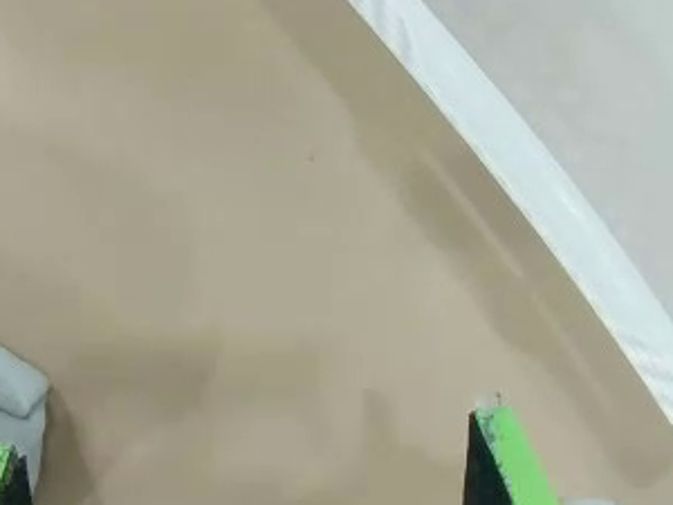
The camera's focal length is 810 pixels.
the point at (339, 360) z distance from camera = 10 in
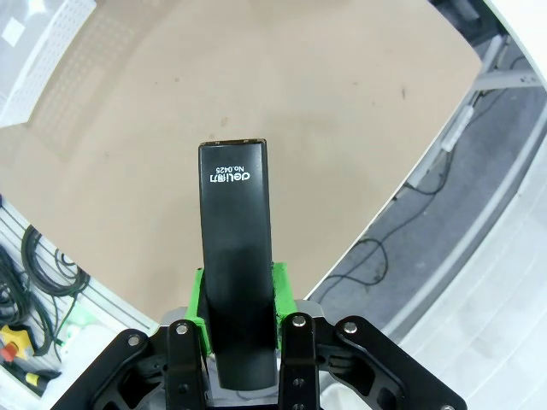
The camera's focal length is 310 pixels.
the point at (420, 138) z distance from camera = 14 in
